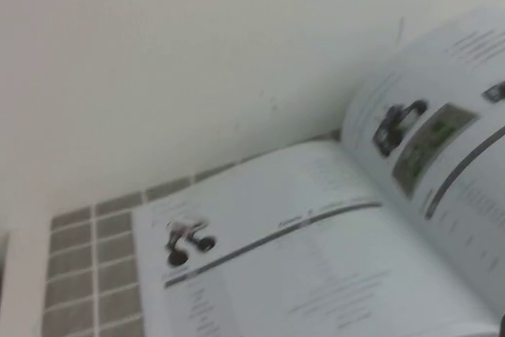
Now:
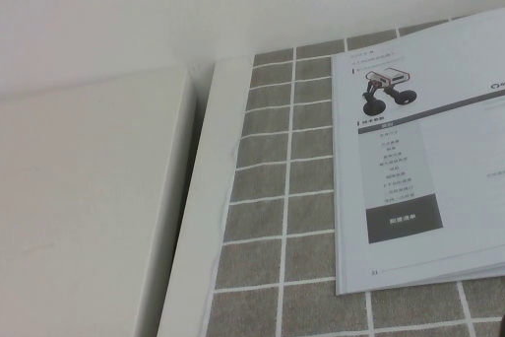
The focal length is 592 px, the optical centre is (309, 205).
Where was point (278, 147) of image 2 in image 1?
[84, 315]
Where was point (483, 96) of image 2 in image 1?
[274, 234]
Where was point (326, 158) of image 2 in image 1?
[135, 318]
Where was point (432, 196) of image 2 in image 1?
out of view
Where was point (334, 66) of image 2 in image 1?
[134, 220]
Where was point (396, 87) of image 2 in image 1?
[196, 234]
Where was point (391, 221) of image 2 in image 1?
out of view
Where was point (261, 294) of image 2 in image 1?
out of view
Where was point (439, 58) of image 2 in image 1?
[232, 202]
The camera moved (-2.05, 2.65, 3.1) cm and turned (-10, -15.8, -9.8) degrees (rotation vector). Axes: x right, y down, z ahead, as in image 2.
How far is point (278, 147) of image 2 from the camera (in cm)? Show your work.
Same point in image 1: (84, 315)
Lens distortion: small
Without the rotation = (84, 315) rotated by (10, 15.8, 9.8) degrees = (253, 183)
Parallax in y = 183 − 147 = 36 px
Pixels from centre = 183 − 205 = -22 px
Depth = (focal length × move down − pixels from centre × move ahead) / parallax = (592 × 2.65 − (-22) × 3.1) / 36 = (1568.8 − (-68.2)) / 36 = 1637 / 36 = 45.5 cm
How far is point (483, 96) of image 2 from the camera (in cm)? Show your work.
Same point in image 1: (274, 234)
Lens distortion: small
Without the rotation = (274, 234) rotated by (10, 15.8, 9.8) degrees = (444, 137)
Parallax in y = 137 − 96 = 41 px
Pixels from centre = 137 − 205 = -68 px
Depth = (focal length × move down − pixels from centre × move ahead) / parallax = (592 × 2.65 − (-68) × 3.1) / 41 = (1568.8 − (-210.8)) / 41 = 1779.6 / 41 = 43.4 cm
